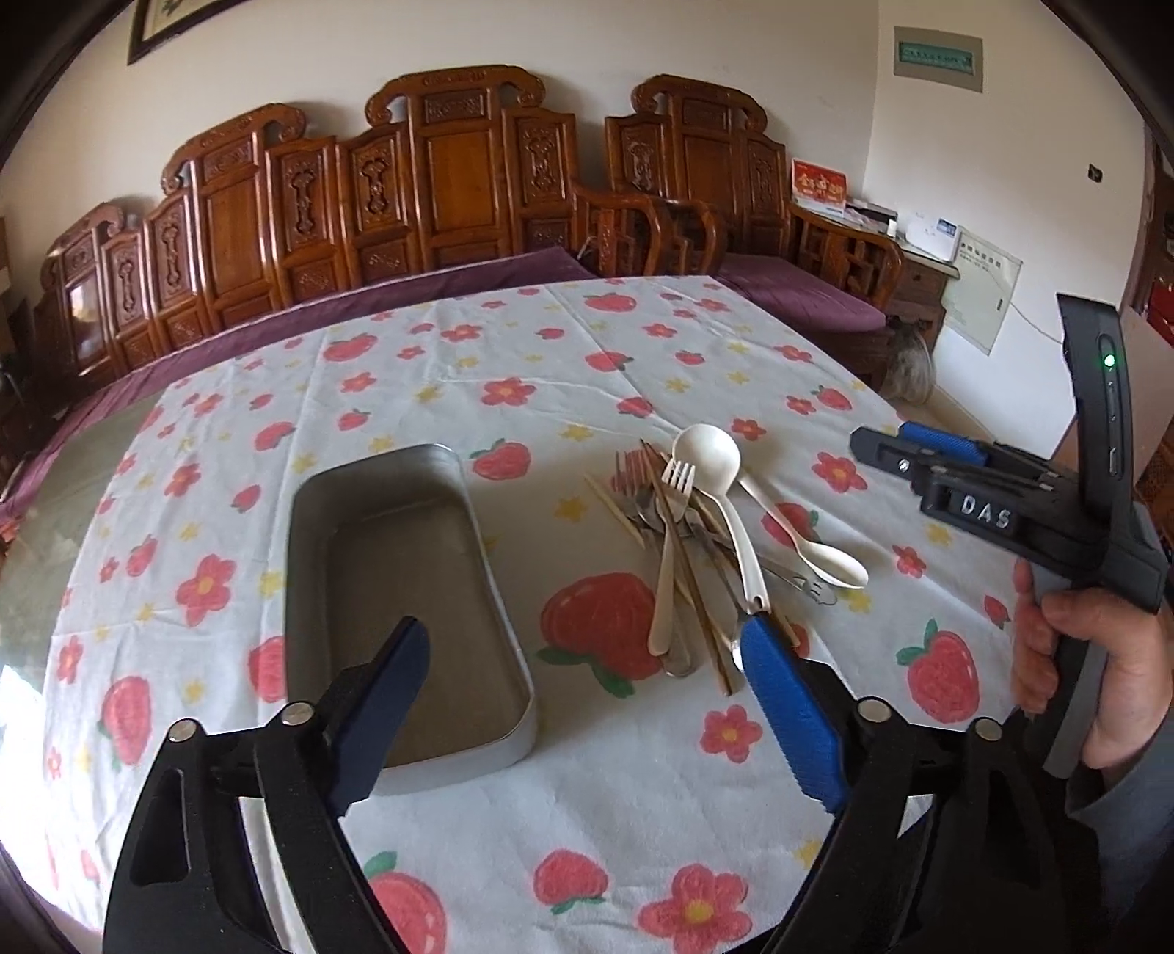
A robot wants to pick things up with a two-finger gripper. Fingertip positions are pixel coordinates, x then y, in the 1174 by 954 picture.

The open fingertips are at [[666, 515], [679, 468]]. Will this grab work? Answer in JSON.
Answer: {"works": false, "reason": "slips"}

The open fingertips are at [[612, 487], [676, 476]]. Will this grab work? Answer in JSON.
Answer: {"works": false, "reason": "finger_hits_object"}

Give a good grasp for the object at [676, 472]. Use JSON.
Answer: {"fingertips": [[640, 495], [704, 485]]}

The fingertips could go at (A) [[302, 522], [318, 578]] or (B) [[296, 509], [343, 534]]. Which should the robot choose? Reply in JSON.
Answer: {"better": "B", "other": "finger_hits_object"}

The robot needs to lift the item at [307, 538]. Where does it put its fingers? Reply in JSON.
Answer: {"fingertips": [[280, 549], [340, 558]]}

